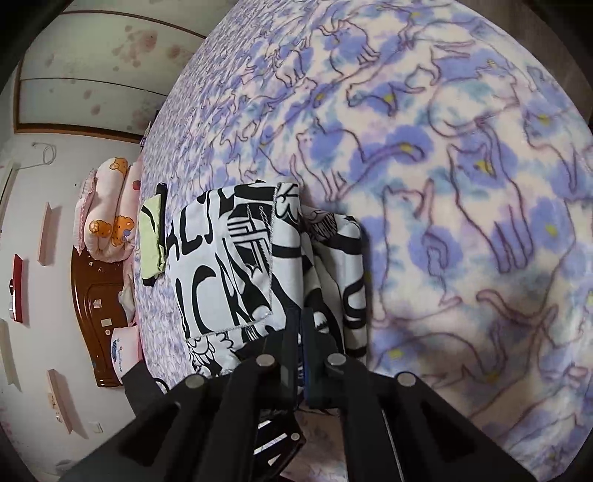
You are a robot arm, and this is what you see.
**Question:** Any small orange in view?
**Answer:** No.

**Question:** Find any blanket and give the pixel.
**Answer:** column 463, row 185

**Question:** is the folded light-green garment @ column 152, row 237 behind the spot at pixel column 337, row 223 depth-wise
**Answer:** Yes.

